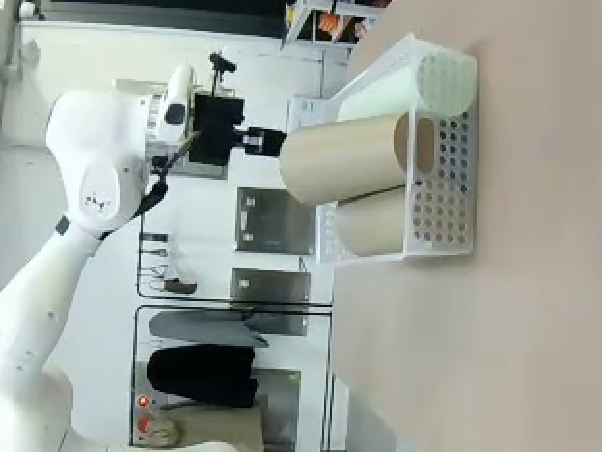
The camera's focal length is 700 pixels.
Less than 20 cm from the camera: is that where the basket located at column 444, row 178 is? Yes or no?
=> No.
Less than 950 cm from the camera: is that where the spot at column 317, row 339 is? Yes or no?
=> Yes.
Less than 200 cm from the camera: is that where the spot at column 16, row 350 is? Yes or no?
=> Yes.
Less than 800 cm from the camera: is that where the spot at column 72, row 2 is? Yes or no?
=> Yes.
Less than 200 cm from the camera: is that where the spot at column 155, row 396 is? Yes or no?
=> No.
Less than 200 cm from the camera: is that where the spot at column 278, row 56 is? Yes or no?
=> No.
